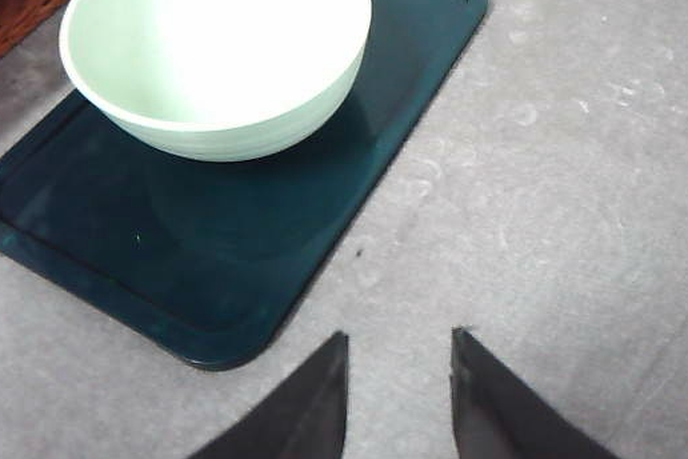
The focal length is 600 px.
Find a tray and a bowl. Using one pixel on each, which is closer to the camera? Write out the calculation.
Tray: pixel (198, 254), depth ≈ 27.0 cm
Bowl: pixel (216, 34), depth ≈ 31.5 cm
Comparison: 27.0 < 31.5
Closer to the camera: tray
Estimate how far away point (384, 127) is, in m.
0.307
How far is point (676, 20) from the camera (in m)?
0.352
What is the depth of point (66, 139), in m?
0.302
